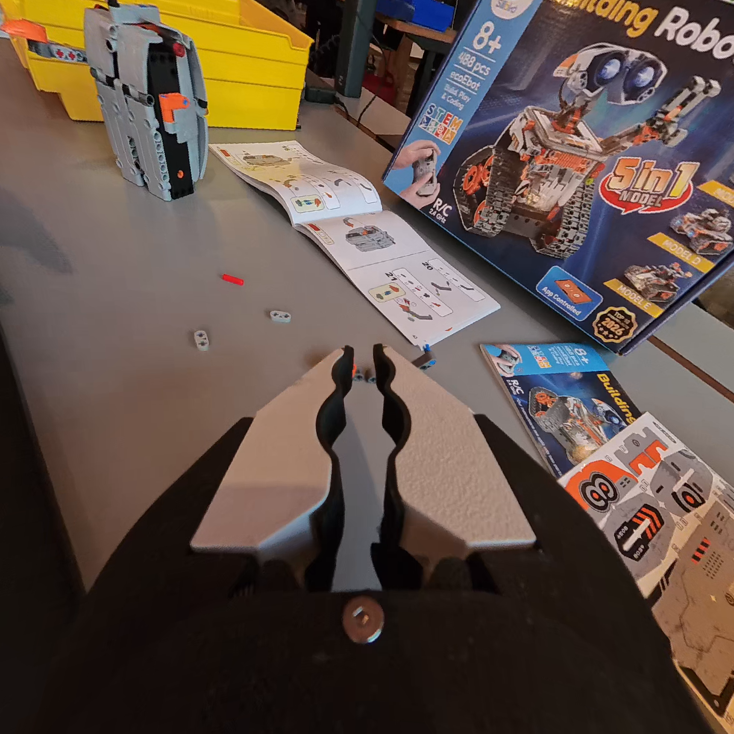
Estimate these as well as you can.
[request] Estimate the distance that separates pixel <527, 479> and pixel <347, 6>. (Unit: inches) Tell me briefly.
[reply] I get 33.3 inches.
[request] Please verify whether the lens is less than 20 inches from pixel <347, 6>. True or false?
[reply] false
[request] How far is it from pixel <12, 499> over to pixel <541, 177> (inches)? Tell me briefly.
[reply] Looks like 16.6 inches.
[request] Pixel <145, 456> is how far from pixel <656, 412> (inches)? Tell me briefly.
[reply] My estimate is 15.3 inches.
[request] Report the depth value at pixel <703, 151>. (Unit: inches) Tell me briefly.
[reply] Roughly 10.3 inches.
[request] Can you tell how far pixel <656, 412> is from the camera (inches)? Tell me briefly.
[reply] 11.8 inches from the camera.
[request] Say how much deeper pixel <541, 177> sits than pixel <527, 479>. (Unit: inches) Tell me briefly.
[reply] 9.7 inches.
